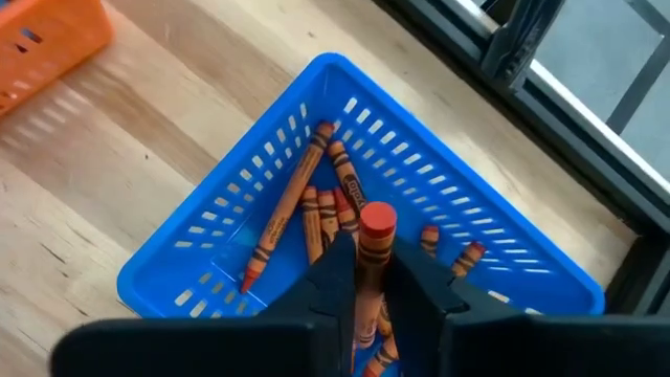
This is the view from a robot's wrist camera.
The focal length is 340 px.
Between pixel 362,246 and pixel 258,249, the lens is nearest to pixel 362,246.
Between pixel 131,200 and pixel 466,72, the lens is nearest to pixel 131,200.
Between pixel 126,128 and pixel 32,37, the lens is nearest to pixel 32,37.
The camera depth at pixel 196,130 is 173 millimeters.
A straight line from pixel 32,37 to pixel 131,200 would be 75 millimeters long.
A string stretched from pixel 466,72 to pixel 126,128 would measure 185 millimeters.
The real-world distance between pixel 362,246 and pixel 258,249 is approximately 88 millimeters.
